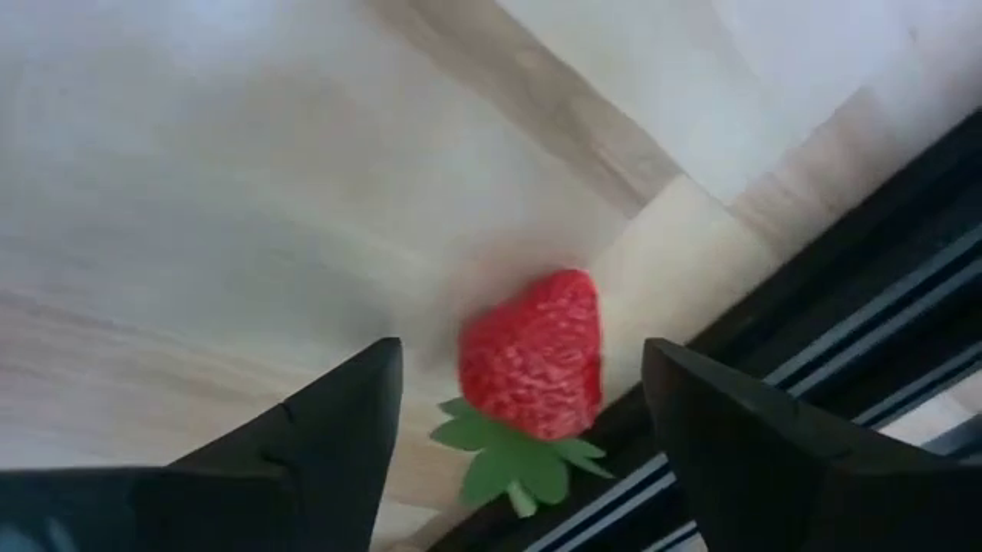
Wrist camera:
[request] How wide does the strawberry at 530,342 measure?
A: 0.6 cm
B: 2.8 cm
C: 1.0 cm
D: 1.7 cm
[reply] B
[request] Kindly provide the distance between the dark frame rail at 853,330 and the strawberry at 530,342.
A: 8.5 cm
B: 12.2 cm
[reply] A
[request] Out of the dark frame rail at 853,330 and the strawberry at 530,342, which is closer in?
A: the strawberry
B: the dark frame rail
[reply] A
